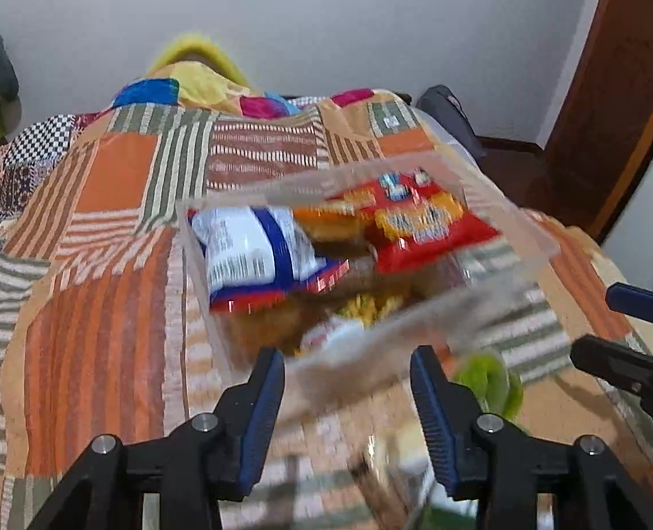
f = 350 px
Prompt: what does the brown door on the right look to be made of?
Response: wood, by the look of it

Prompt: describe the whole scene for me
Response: A clear open bin holding several snack packets sits on a colourful patchwork cloth. Black gripper fingers reach in from the bottom and right edges, and a few more items lie on the cloth in front of the bin. Behind it are a plain pale wall and a dark brown door on the right.

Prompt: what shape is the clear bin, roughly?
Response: rectangular, open-topped

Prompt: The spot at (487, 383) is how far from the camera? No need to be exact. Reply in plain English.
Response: The spot at (487, 383) appears at a camera distance of 190 millimeters.

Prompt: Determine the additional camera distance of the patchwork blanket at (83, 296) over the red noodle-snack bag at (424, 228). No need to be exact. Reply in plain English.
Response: How much farther the patchwork blanket at (83, 296) is than the red noodle-snack bag at (424, 228) from the camera: 42 millimeters.

